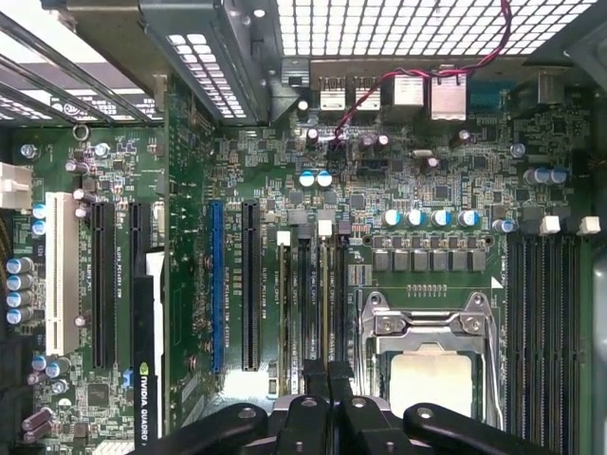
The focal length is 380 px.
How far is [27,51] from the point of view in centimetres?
12.7

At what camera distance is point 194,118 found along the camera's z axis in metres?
0.164

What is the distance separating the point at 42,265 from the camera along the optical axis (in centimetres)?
20.7

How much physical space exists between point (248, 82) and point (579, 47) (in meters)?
0.137

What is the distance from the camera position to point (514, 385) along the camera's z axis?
20.2 cm

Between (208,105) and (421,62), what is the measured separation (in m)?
0.100

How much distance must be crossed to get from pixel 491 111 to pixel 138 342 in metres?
0.208

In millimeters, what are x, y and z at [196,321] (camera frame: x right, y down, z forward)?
(-47, 40, 168)

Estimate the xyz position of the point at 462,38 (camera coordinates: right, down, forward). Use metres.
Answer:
(0.066, -0.081, 0.154)

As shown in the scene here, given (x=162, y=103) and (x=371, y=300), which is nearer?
(x=162, y=103)

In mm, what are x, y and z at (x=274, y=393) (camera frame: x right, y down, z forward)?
(-15, 88, 204)

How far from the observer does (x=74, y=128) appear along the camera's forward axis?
20.7 cm

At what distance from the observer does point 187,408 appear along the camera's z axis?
156 millimetres

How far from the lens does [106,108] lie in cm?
18.3

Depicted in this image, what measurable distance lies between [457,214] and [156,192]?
0.166 metres

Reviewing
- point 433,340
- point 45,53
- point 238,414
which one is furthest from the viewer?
point 433,340

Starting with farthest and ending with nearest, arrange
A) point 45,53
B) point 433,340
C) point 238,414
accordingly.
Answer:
point 433,340 → point 45,53 → point 238,414

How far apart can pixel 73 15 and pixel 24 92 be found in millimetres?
85

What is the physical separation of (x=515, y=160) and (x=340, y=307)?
12.6cm

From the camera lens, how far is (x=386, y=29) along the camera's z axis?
146 mm

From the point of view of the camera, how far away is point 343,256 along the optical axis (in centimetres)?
20.4

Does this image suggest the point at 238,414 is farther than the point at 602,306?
No

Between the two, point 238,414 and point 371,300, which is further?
point 371,300
